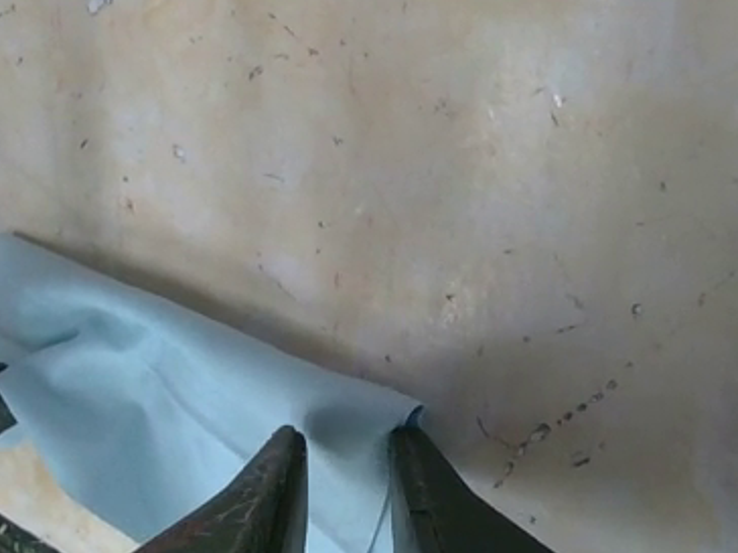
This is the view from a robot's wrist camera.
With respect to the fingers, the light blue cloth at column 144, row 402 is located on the left.
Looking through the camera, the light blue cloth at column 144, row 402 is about 20 cm away.
